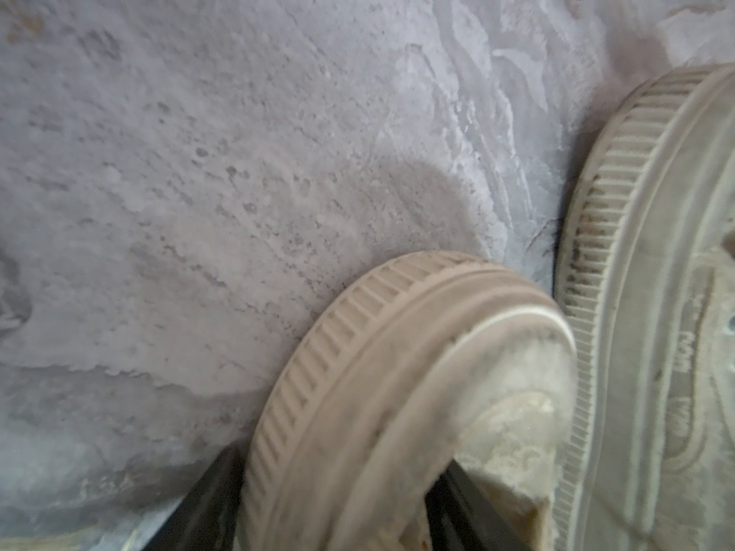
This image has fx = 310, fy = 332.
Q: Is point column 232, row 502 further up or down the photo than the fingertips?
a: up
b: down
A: b
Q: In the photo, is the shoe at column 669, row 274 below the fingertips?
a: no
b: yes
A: a
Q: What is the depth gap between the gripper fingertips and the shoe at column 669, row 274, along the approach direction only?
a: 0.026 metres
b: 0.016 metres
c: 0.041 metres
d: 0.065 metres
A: c
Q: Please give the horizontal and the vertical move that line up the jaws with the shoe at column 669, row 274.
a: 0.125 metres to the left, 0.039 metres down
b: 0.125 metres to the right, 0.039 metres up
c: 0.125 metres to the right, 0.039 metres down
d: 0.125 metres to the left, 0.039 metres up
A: b
